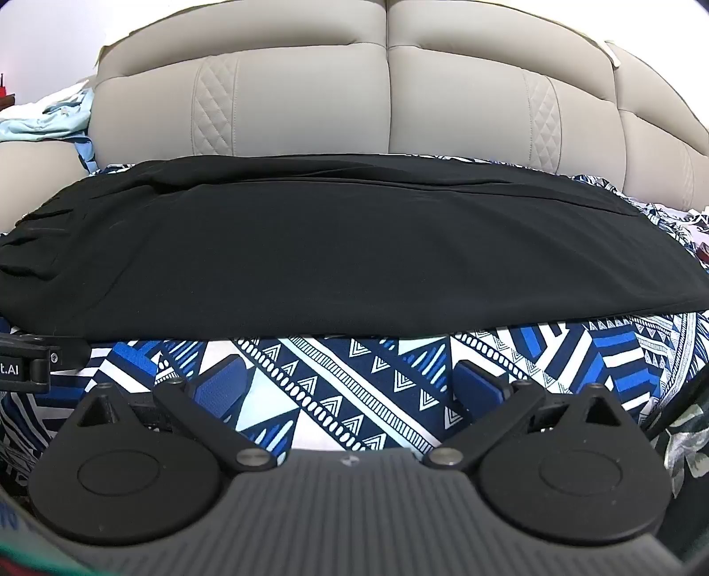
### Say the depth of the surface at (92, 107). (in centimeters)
51.5 cm

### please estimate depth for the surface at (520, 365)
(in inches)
6.0 in

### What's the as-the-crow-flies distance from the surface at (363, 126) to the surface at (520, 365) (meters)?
0.539 m

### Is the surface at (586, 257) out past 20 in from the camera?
no

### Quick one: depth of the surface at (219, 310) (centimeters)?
17.8 cm

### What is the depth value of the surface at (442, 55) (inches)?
21.3 in

